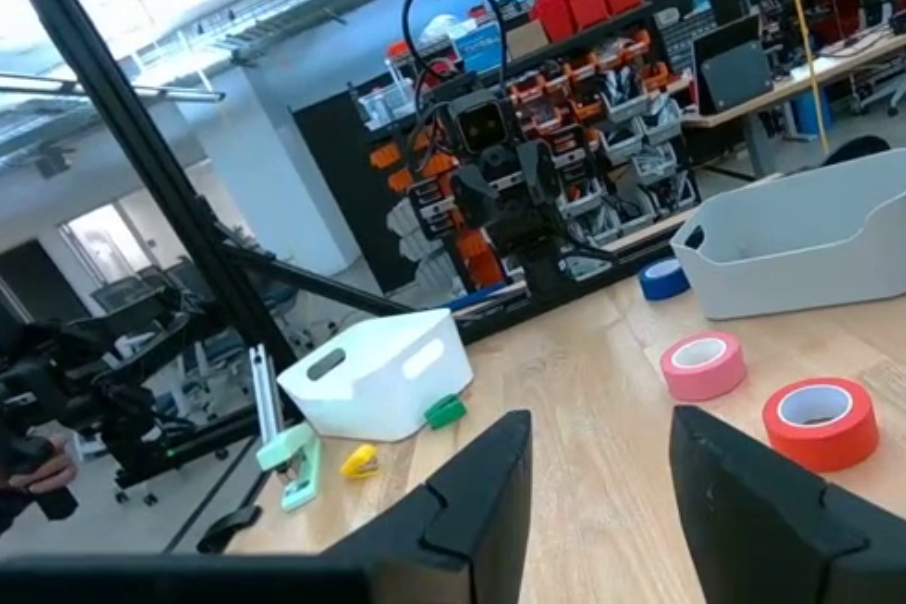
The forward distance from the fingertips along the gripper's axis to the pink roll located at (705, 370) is 305mm.
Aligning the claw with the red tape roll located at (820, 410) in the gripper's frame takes 154mm to the right and 114mm down.
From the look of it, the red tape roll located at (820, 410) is 352mm from the camera.
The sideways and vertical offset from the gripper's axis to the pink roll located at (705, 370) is 109mm to the right and 127mm down.
